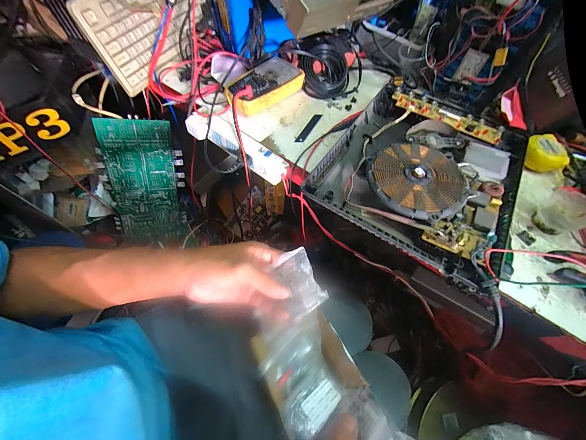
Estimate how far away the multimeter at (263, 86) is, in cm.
51.4
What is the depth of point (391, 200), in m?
0.38
